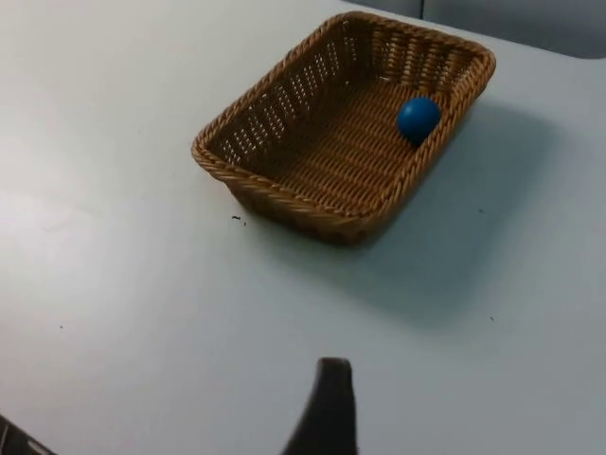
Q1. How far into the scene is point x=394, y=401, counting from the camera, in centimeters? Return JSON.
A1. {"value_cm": 41.6}

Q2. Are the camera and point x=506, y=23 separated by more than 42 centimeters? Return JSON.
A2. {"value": true}

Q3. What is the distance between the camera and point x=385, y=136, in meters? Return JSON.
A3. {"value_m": 0.595}

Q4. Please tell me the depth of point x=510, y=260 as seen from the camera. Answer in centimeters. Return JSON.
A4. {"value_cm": 49.9}

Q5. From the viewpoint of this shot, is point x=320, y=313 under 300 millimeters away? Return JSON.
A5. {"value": false}

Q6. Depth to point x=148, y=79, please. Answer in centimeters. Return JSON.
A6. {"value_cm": 69.0}

